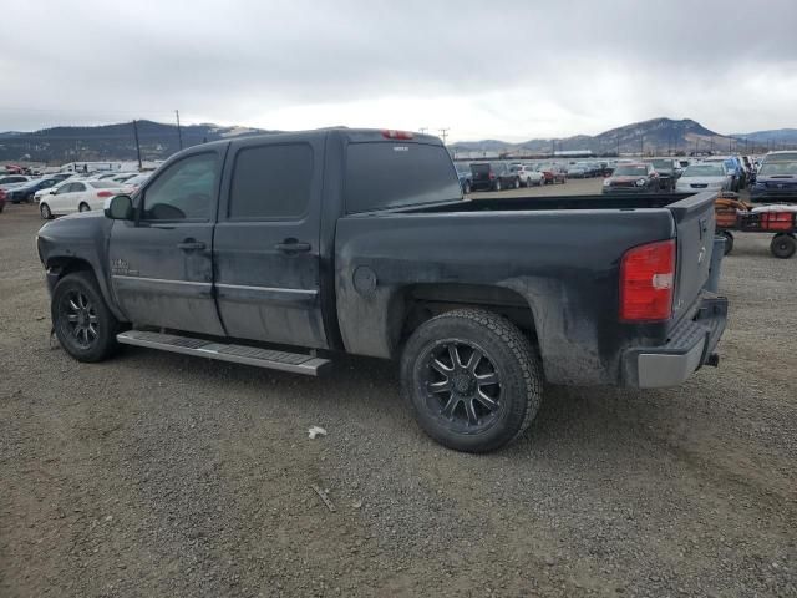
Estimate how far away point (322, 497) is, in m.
3.39
